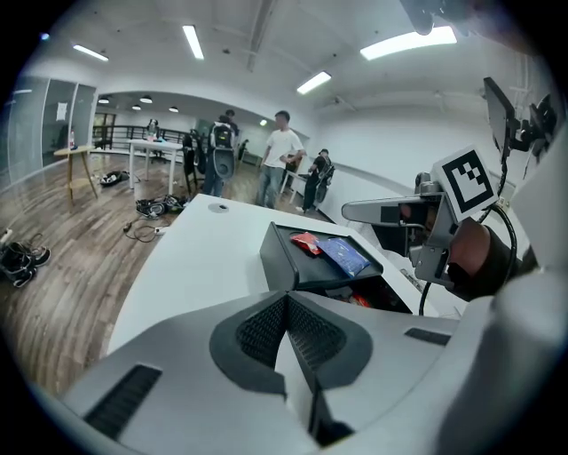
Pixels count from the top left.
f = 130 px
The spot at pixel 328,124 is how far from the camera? around 350 centimeters
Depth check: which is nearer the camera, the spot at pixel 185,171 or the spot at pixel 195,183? the spot at pixel 185,171
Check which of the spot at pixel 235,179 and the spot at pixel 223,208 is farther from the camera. the spot at pixel 235,179
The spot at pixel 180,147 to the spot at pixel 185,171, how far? around 36 centimeters
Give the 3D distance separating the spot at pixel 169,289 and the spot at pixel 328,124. around 488 centimeters
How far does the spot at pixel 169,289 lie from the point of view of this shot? around 14 centimeters
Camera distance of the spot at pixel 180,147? around 147 centimeters
